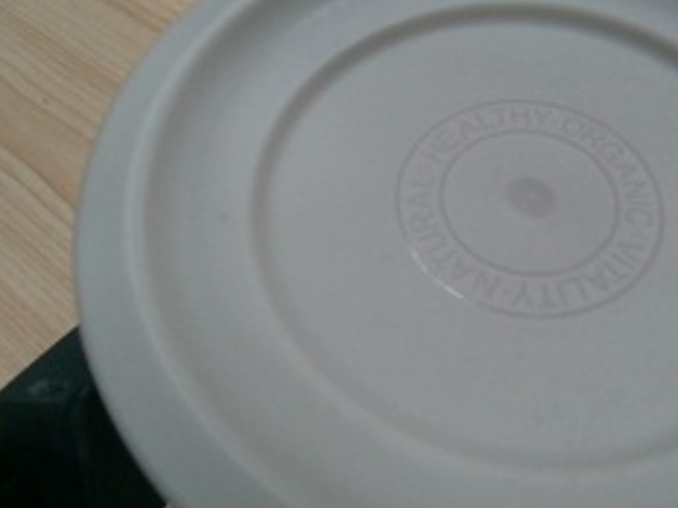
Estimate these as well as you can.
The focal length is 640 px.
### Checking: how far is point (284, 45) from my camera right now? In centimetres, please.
8.7 cm

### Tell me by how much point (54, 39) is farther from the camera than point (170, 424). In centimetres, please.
18.2 cm

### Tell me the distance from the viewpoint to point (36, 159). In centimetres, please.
21.1 cm

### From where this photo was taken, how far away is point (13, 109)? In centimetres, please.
22.4 cm

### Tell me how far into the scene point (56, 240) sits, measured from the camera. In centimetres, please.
19.2 cm

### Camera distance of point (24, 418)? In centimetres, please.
6.7 cm

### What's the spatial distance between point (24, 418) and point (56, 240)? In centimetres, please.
13.6 cm

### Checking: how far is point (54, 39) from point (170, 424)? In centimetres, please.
22.1 cm

